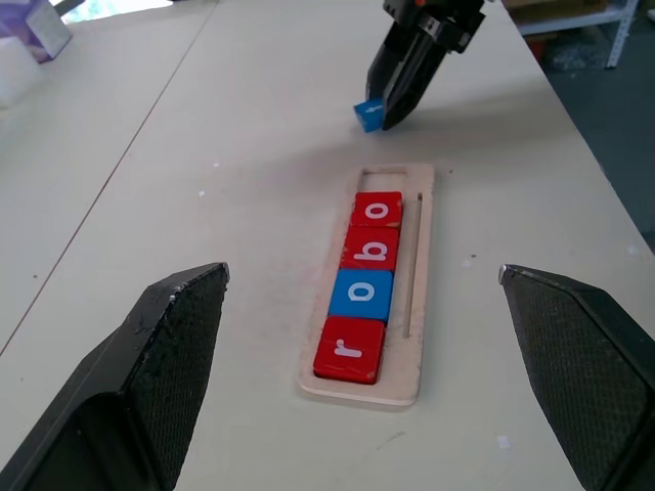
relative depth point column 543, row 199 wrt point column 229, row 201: -5cm
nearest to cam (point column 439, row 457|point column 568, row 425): Point column 568, row 425
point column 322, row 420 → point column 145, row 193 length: 24cm
